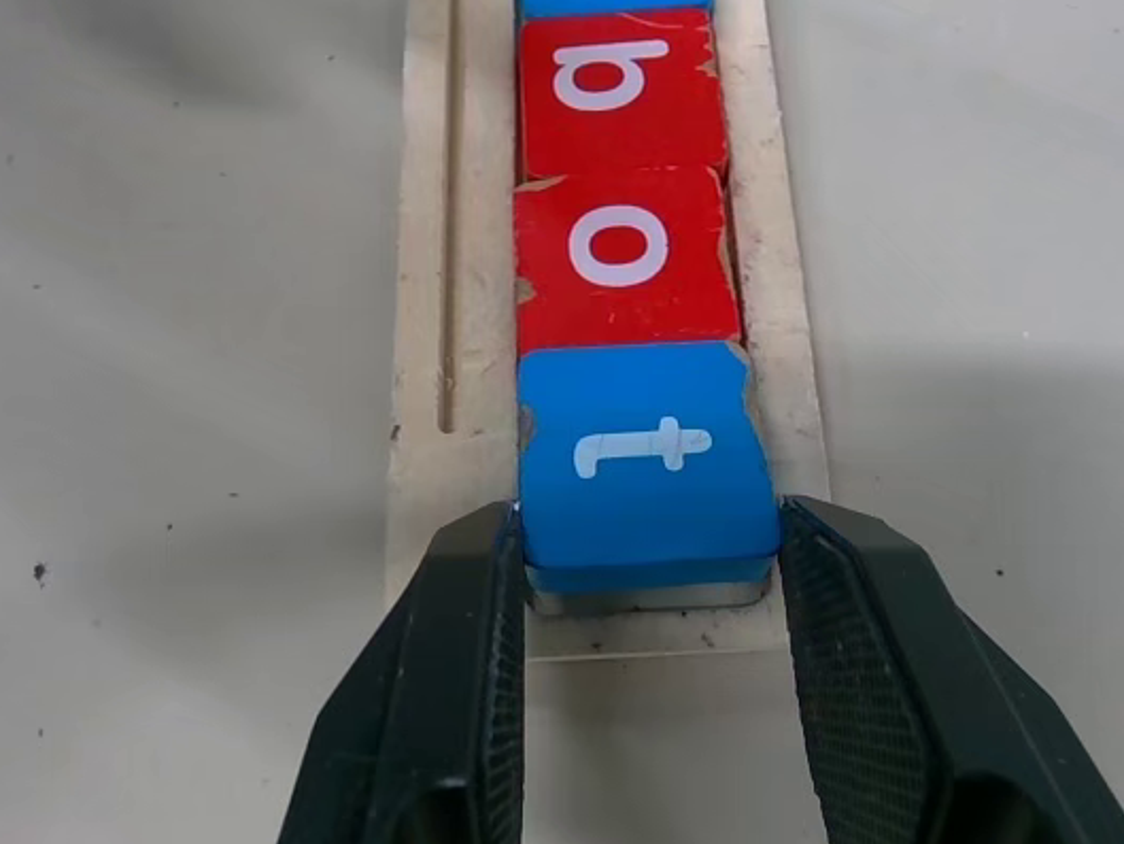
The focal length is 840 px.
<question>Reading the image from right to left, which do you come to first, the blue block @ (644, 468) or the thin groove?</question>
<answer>The blue block.</answer>
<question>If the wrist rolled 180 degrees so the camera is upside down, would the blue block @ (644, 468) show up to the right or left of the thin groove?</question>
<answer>Left.</answer>
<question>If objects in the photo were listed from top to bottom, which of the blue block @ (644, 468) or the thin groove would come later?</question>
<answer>The blue block.</answer>
